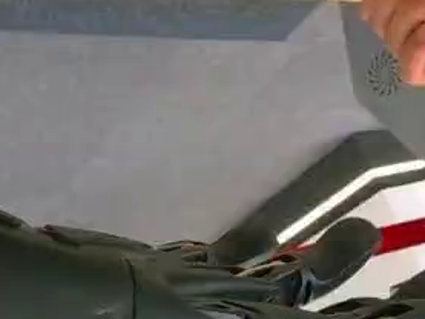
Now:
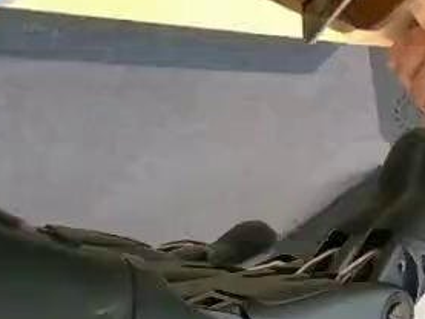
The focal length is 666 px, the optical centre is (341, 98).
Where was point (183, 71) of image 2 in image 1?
[157, 41]
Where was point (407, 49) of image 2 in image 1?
[379, 0]
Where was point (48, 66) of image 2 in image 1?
[20, 39]
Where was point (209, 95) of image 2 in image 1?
[184, 65]
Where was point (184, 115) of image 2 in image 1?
[160, 86]
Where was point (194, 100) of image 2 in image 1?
[169, 70]
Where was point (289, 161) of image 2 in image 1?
[266, 130]
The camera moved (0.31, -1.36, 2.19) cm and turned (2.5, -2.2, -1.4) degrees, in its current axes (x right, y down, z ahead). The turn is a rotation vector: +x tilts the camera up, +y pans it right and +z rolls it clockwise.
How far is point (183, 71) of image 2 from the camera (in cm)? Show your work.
In image 1: (157, 41)
Lens distortion: small
With the camera's turn undone = (157, 41) rotated by (-2.5, 2.2, 1.4) degrees = (186, 66)
Disparity in y = 66 - 71 = -5 px, too small to triangulate
Depth ~ 190.4 cm
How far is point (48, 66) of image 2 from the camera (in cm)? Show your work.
In image 1: (20, 39)
Lens distortion: small
With the camera's turn undone = (20, 39) rotated by (-2.5, 2.2, 1.4) degrees = (53, 62)
Disparity in x = 53 - 48 = 5 px, too small to triangulate
Depth ~ 164.7 cm
